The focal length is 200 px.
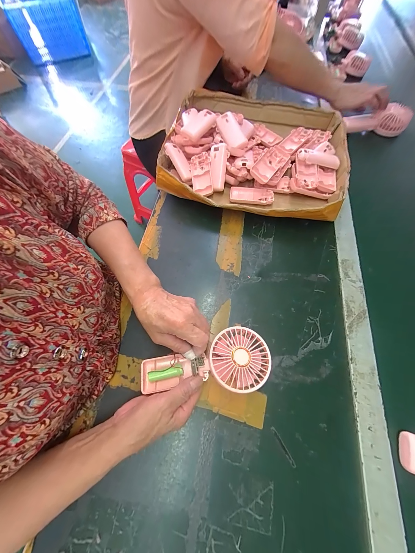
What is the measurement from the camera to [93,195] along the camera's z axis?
12.35 inches

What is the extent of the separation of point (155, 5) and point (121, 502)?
3.242 ft

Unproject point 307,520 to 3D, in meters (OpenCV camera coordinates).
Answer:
(0.124, 0.301, 0.249)

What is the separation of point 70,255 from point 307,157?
19.87 inches

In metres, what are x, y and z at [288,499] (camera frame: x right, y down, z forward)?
(0.103, 0.284, 0.257)

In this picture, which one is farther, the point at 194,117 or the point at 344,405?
the point at 194,117

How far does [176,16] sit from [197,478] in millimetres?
956

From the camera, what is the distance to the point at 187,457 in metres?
0.273

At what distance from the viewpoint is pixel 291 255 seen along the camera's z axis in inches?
16.15

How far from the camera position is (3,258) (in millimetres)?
169

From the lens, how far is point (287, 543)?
241mm

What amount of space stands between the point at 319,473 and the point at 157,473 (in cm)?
21.4

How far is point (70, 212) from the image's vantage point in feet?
0.940

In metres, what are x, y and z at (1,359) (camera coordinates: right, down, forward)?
(-0.169, 0.068, 0.167)

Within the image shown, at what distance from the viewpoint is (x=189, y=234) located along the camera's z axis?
1.433 ft

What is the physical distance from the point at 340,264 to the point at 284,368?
0.232 metres

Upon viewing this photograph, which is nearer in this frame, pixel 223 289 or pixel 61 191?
pixel 61 191

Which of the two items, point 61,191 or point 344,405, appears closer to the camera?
point 61,191

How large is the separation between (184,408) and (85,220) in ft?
0.982

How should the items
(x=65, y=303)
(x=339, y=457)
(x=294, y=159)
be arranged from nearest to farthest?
(x=65, y=303) → (x=339, y=457) → (x=294, y=159)

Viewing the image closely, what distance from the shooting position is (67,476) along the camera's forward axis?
20.8 centimetres

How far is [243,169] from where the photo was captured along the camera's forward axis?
1.456ft

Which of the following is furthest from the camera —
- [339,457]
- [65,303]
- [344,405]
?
[344,405]
